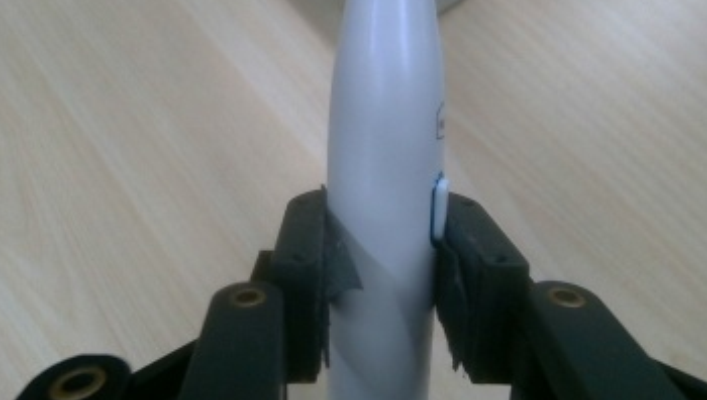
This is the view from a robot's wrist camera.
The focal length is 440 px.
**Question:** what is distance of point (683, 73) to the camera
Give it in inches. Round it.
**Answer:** 10 in

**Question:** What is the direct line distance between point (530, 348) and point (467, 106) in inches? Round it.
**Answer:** 7 in

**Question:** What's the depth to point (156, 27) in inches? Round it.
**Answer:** 9 in

